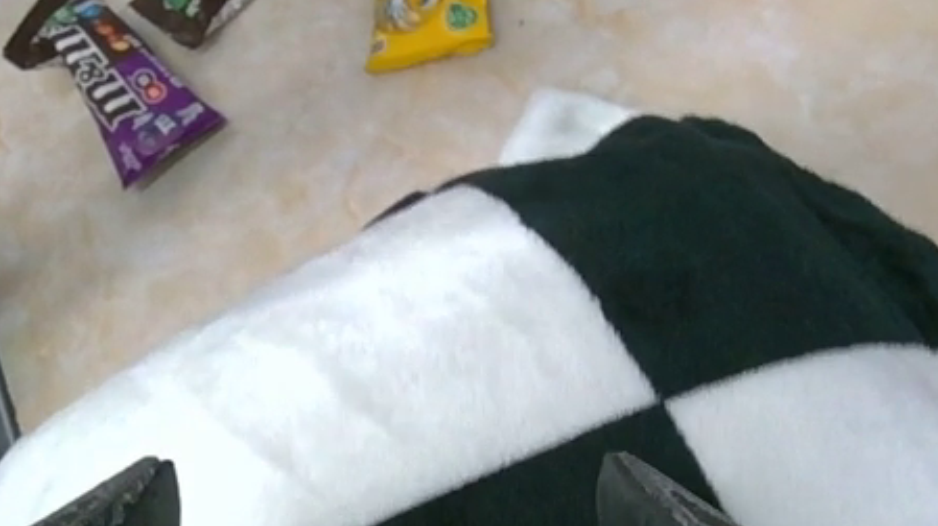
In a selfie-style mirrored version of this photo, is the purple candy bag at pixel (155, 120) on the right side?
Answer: yes
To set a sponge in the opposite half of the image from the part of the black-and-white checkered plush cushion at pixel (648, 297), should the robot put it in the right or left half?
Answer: left
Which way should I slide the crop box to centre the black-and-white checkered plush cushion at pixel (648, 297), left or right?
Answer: right
